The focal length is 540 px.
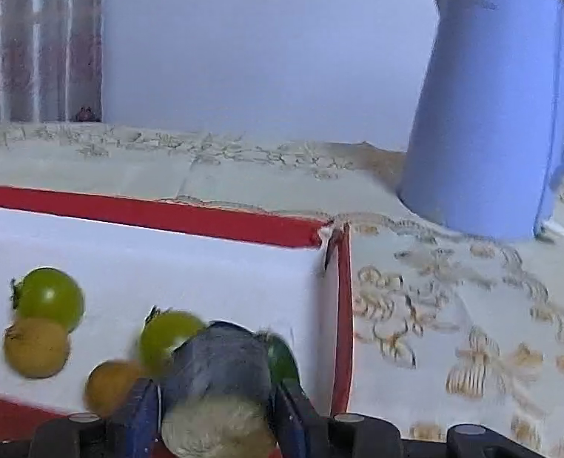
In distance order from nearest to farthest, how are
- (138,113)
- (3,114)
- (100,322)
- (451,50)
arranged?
(100,322) < (451,50) < (3,114) < (138,113)

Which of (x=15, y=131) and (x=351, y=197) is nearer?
(x=351, y=197)

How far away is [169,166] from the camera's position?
541mm

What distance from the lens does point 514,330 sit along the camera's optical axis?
0.33 metres

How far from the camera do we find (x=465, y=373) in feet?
0.93

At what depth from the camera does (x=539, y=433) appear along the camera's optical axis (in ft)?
0.79

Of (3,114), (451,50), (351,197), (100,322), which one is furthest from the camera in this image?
(3,114)

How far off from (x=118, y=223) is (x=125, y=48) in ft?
3.54

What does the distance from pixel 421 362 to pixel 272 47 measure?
0.99 m

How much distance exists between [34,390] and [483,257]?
348mm

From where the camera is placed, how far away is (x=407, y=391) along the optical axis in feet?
0.87

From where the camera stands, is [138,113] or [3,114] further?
[138,113]

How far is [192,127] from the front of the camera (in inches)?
51.15

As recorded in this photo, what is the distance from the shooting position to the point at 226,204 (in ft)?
1.51

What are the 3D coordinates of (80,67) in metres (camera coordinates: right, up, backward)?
(-0.510, 0.424, -1.321)

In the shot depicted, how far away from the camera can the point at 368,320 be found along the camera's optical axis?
0.32 metres

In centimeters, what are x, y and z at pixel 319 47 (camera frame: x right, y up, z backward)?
(8.4, 38.1, -112.2)

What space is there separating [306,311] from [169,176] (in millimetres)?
253

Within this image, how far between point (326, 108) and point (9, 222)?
2.930ft

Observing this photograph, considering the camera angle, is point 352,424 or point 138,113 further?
point 138,113

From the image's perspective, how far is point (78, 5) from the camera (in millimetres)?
1258

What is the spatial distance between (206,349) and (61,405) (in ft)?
0.42

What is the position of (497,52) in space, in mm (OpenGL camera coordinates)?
(187, 151, -432)
